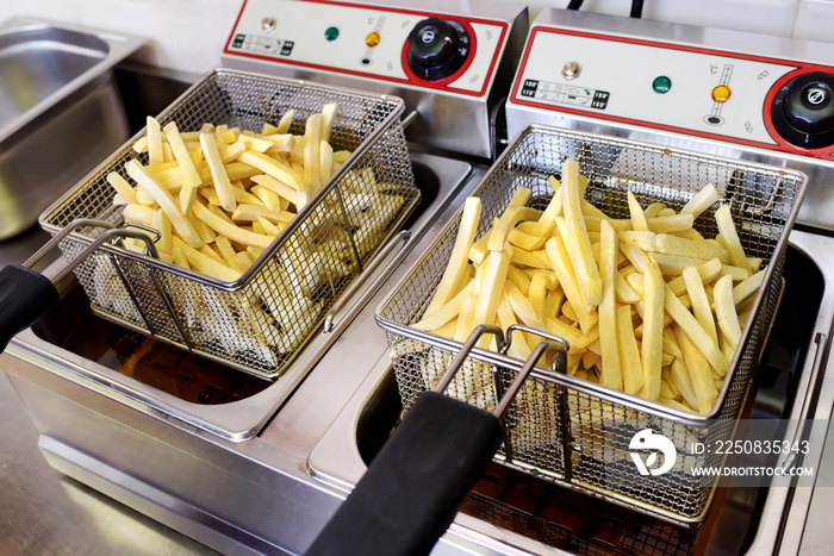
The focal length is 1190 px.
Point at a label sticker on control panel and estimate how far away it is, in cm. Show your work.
Pixel: (565, 94)
Edge pixels: (522, 87), (607, 100)
Size in pixels = sqrt((607 - 522)^2 + (100 - 87)^2) = 86 px
Physical size ≈ 5.8 cm
Distance from the camera = focal length * physical size / size in pixels = 1190 * 5.8 / 86 = 80.3 cm
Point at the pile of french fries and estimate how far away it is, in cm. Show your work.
Pixel: (605, 289)
Edge pixels: (450, 258), (748, 316)
Size in pixels = sqrt((748 - 450)^2 + (316 - 258)^2) = 304 px
Physical size ≈ 17.0 cm
Distance from the camera = focal length * physical size / size in pixels = 1190 * 17.0 / 304 = 66.5 cm
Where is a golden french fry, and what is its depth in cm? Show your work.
Pixel: (578, 235)
Edge pixels: (565, 160), (591, 304)
Size in pixels = sqrt((591 - 565)^2 + (304 - 160)^2) = 146 px
Physical size ≈ 8.3 cm
Distance from the camera = focal length * physical size / size in pixels = 1190 * 8.3 / 146 = 67.7 cm
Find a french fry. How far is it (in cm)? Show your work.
Pixel: (609, 310)
Edge pixels: (607, 222), (611, 387)
Size in pixels = sqrt((611 - 607)^2 + (387 - 222)^2) = 165 px
Physical size ≈ 9.0 cm
Distance from the camera = focal length * physical size / size in pixels = 1190 * 9.0 / 165 = 64.9 cm
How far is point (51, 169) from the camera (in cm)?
95.1
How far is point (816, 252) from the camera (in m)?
0.742
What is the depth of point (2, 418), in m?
0.895
